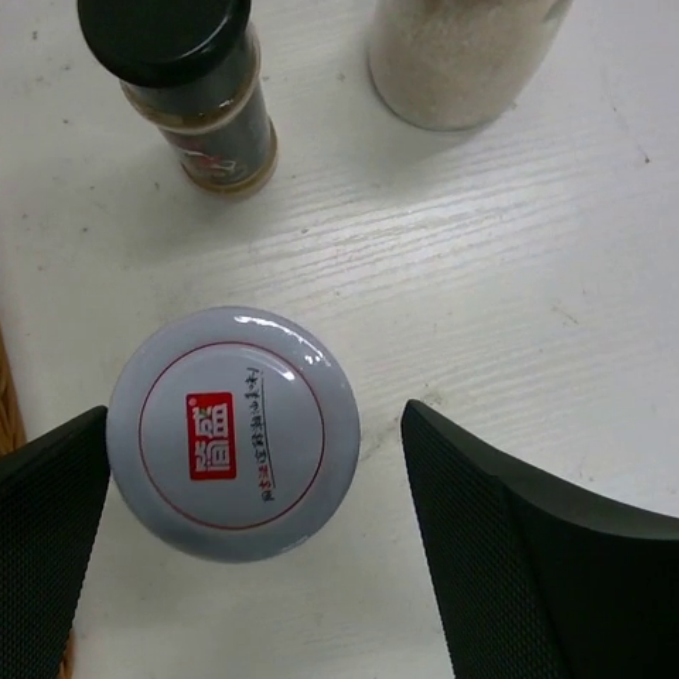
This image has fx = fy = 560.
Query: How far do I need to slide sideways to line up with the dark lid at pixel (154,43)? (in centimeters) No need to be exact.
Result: Approximately 2 centimeters to the left.
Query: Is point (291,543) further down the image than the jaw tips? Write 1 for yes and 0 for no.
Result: 1.
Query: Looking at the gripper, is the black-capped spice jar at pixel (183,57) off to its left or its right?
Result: That's left.
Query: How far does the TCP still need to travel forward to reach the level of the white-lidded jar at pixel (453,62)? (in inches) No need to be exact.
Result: That'd be 4 inches.
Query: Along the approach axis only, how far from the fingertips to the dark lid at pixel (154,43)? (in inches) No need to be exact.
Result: It's 2 inches.
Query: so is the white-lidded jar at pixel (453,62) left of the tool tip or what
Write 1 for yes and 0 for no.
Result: 0
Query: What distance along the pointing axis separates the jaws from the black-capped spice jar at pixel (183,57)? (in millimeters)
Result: About 48 millimeters along the axis.
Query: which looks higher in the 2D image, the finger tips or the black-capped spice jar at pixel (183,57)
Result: In the 2D image, the black-capped spice jar at pixel (183,57) appears higher than the finger tips.
